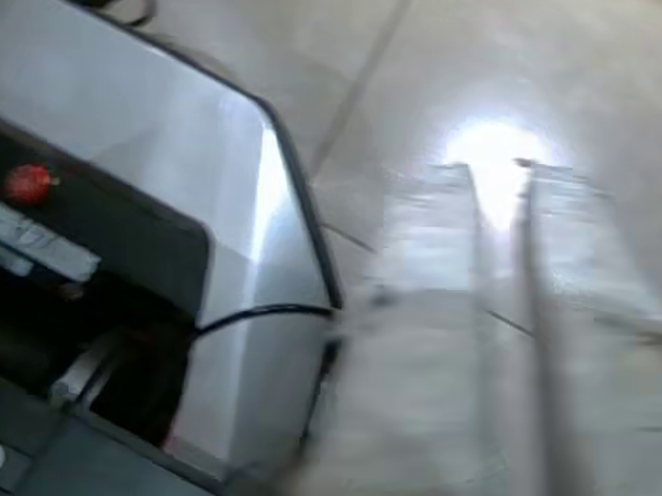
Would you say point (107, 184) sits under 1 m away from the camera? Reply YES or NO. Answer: YES
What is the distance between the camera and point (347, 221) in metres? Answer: Its depth is about 0.716 m.
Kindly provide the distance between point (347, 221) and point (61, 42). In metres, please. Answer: Just about 0.273 m.
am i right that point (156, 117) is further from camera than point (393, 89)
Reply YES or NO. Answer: NO
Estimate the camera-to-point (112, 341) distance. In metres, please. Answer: 0.578 m, roughly.
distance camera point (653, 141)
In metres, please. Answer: It's 0.672 m away.
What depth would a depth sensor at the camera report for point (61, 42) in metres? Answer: Around 0.540 m.
